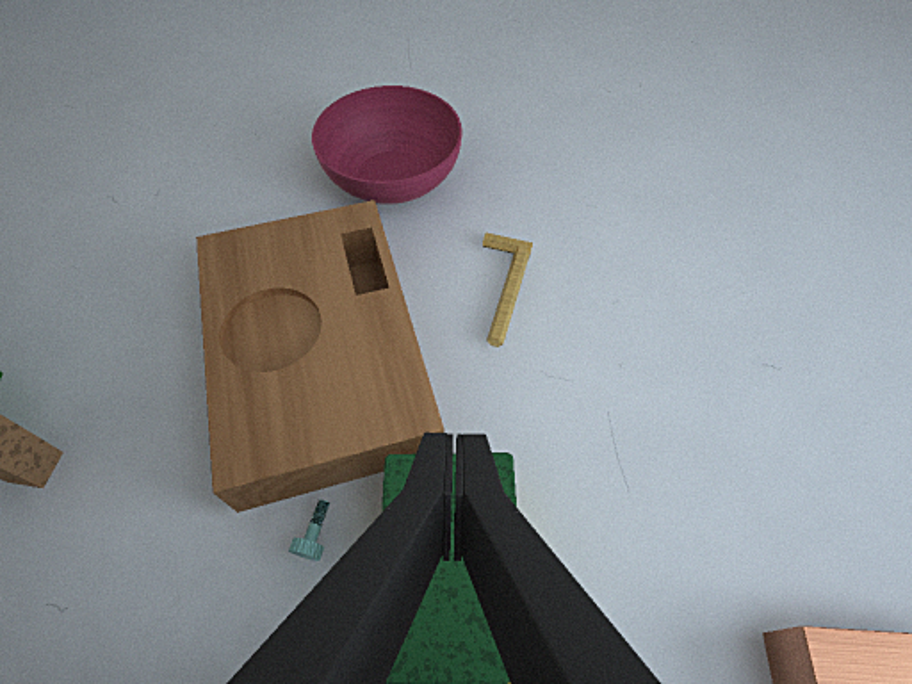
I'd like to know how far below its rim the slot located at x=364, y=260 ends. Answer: Approx. 2.9cm
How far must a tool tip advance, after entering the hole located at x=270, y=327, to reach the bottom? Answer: Approx. 0.6cm
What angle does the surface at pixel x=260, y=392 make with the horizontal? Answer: Approx. 0°
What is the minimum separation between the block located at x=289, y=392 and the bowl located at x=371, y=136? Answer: Approx. 0.8cm
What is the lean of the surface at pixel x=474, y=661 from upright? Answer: Approx. 90°
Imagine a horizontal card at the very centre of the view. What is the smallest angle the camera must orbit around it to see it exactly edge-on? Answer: Approx. 58°
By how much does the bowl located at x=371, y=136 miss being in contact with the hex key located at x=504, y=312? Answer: Approx. 4.3cm
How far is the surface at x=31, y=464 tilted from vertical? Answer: Approx. 0°
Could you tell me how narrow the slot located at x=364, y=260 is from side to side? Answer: Approx. 1.8cm
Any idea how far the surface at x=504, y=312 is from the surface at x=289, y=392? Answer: Approx. 12.5cm
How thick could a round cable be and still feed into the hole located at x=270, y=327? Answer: Approx. 5.1cm
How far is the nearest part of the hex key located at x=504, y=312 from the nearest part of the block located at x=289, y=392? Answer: Approx. 3.9cm
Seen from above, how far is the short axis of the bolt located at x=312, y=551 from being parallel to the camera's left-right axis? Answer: Approx. 14°
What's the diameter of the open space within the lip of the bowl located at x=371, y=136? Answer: Approx. 9.1cm
